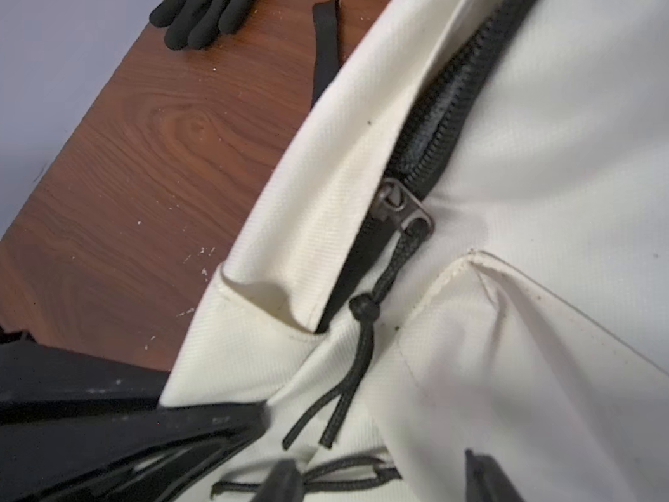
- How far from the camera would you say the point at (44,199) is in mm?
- 499 millimeters
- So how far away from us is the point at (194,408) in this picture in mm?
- 149 millimeters
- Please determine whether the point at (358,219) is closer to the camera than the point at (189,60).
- yes
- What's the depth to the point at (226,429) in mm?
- 149 millimeters
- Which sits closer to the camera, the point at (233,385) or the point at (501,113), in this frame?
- the point at (501,113)
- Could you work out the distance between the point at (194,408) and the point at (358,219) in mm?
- 83 millimeters
